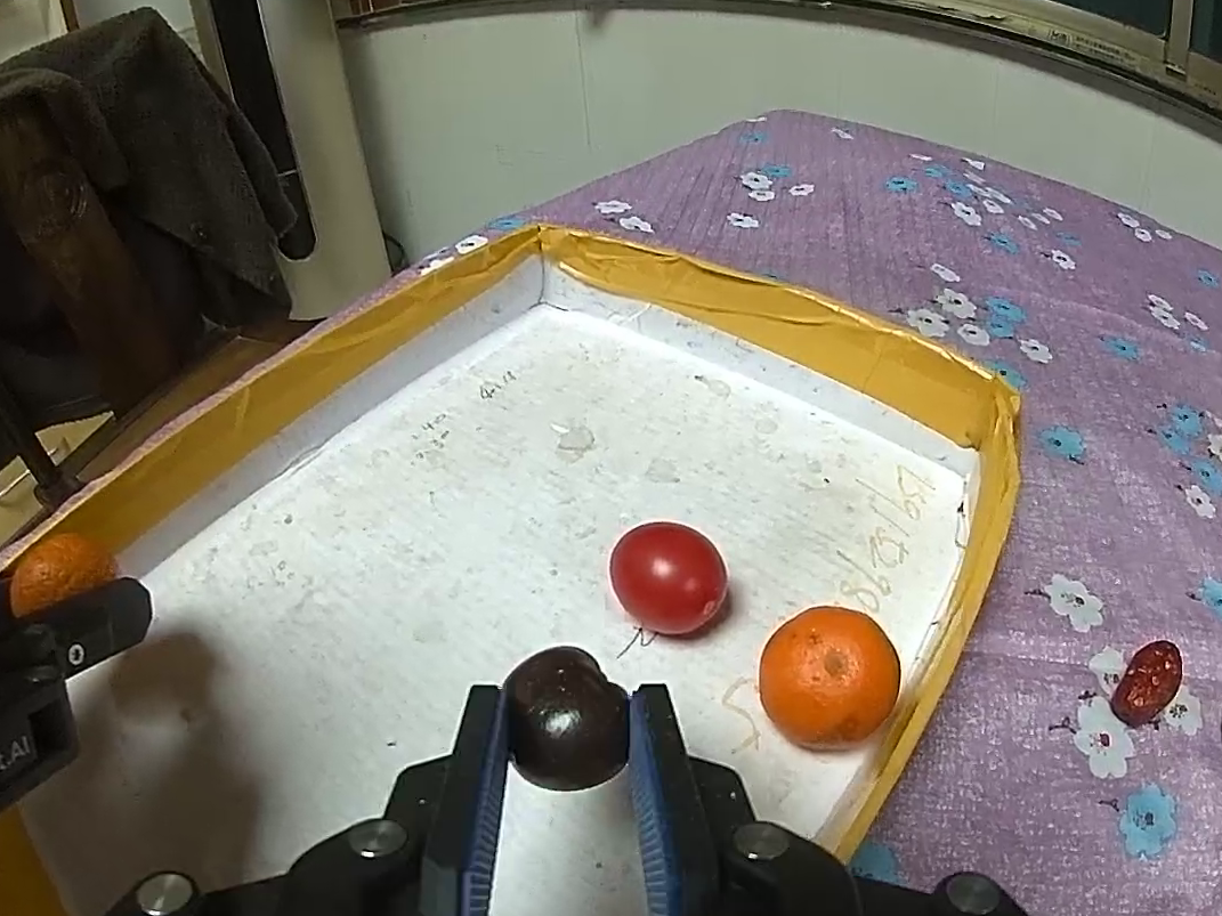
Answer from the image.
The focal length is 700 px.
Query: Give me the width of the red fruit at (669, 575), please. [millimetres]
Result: Somewhere near 31 mm.
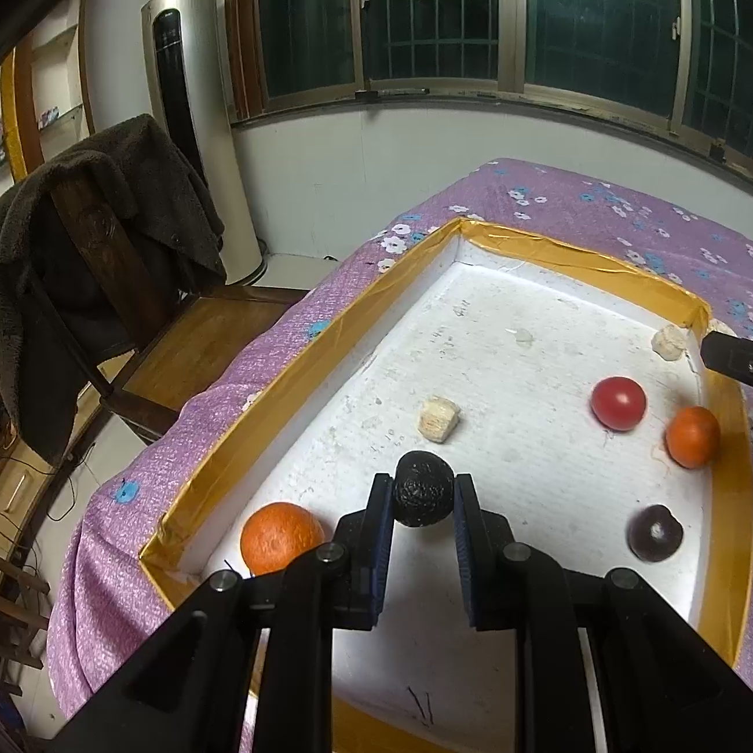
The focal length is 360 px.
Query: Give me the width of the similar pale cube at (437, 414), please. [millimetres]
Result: Somewhere near 17 mm.
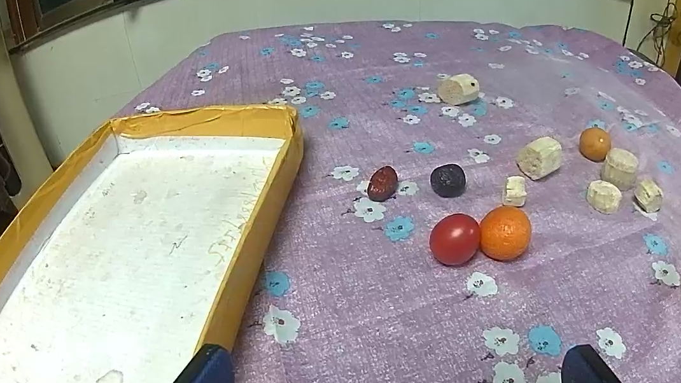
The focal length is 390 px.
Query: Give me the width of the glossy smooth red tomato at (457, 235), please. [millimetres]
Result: Somewhere near 29 mm.
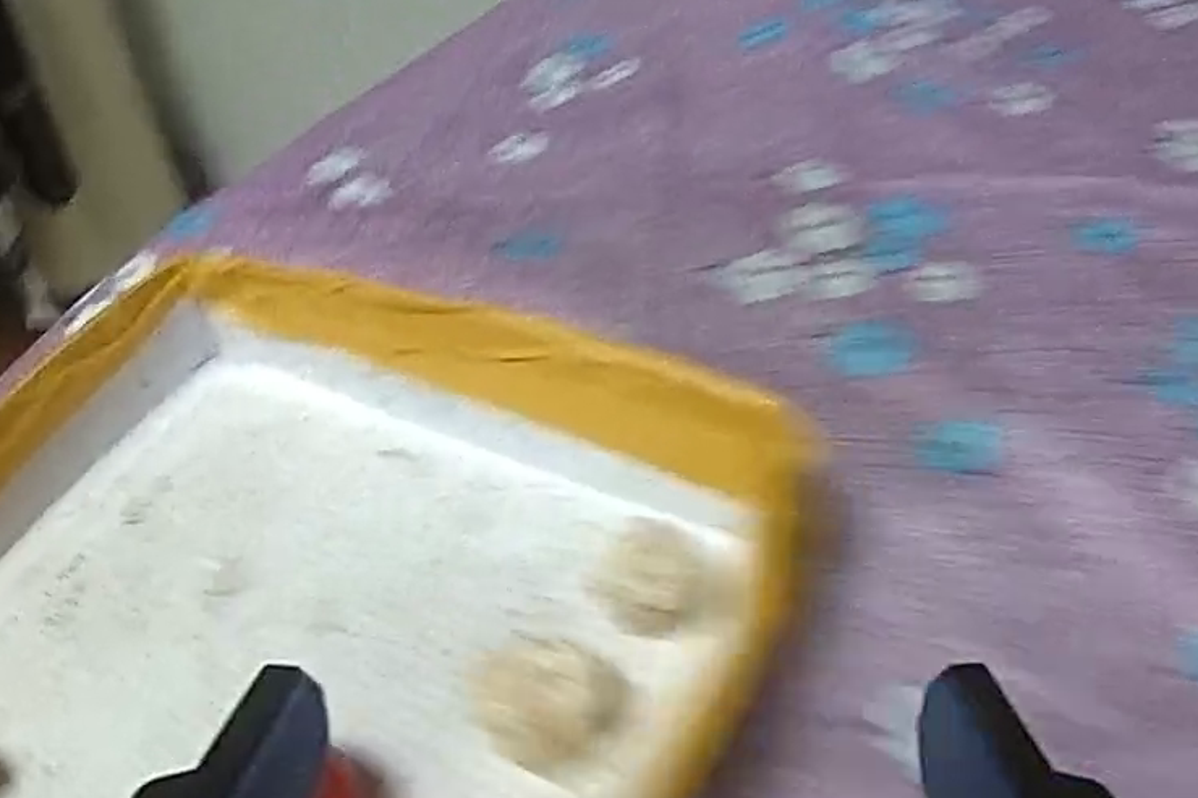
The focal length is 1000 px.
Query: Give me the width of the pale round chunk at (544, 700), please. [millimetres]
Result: Somewhere near 29 mm.
